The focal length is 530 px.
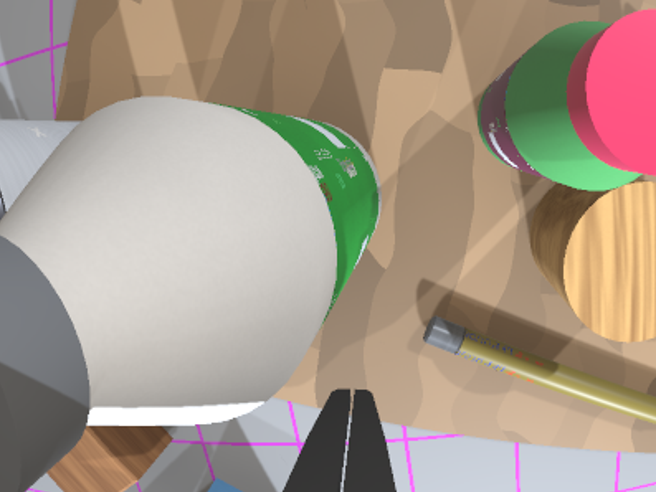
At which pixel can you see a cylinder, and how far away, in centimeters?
(623,256), 15.0 centimeters

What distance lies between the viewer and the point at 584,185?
0.375ft

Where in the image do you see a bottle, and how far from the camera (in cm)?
(146, 281), 6.6 cm

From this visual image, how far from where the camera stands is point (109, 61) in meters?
0.229

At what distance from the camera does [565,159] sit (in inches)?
4.17

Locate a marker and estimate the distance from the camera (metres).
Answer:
(551,373), 0.208 metres

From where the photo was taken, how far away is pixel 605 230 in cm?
14.9

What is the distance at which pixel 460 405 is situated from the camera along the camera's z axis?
230 mm

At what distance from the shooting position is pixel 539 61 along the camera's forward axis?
0.350ft

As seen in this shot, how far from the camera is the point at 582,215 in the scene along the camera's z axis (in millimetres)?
150

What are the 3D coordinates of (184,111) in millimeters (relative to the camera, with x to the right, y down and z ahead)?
(-25, -23, 88)

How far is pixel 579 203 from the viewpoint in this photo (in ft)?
0.524
